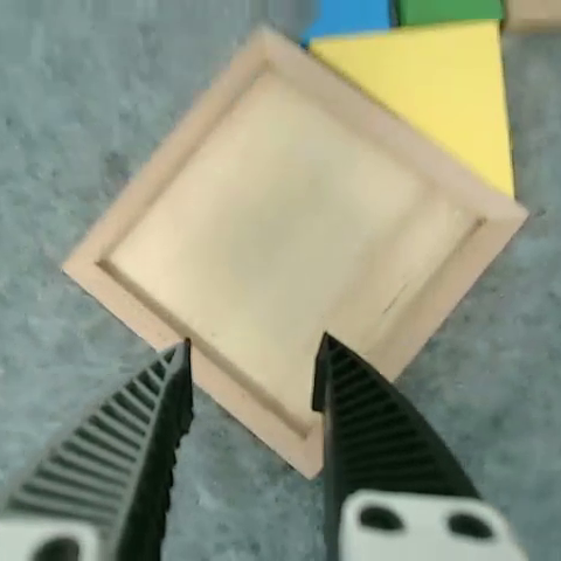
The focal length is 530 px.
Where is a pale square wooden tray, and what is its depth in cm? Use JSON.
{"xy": [284, 234], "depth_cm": 19.5}
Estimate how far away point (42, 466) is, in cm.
8.7
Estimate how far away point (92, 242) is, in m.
0.20
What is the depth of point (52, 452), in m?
0.09
